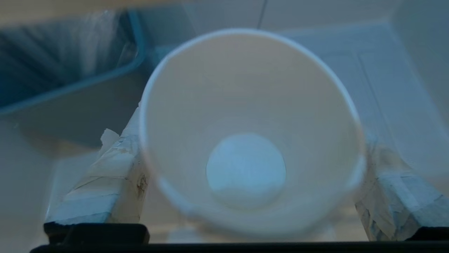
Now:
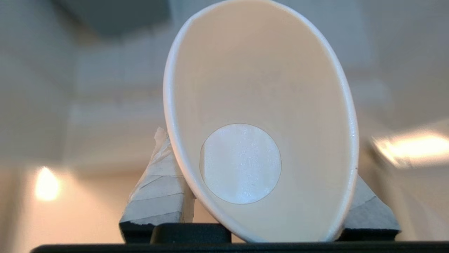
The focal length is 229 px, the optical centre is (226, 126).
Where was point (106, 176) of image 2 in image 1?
out of view
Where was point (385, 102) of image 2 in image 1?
out of view
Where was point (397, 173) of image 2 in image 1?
out of view
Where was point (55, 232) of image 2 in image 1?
out of view
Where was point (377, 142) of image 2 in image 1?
out of view
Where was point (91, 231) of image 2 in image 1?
out of view
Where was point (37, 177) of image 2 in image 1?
out of view
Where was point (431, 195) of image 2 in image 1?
out of view
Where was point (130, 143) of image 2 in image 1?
out of view
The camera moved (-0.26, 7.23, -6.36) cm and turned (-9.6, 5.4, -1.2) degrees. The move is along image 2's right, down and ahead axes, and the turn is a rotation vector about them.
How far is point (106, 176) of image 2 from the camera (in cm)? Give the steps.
Match in image 1: out of view, so can't triangulate
Estimated depth ≈ 25.6 cm
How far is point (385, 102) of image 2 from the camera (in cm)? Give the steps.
Match in image 1: out of view, so can't triangulate
Estimated depth ≈ 20.8 cm
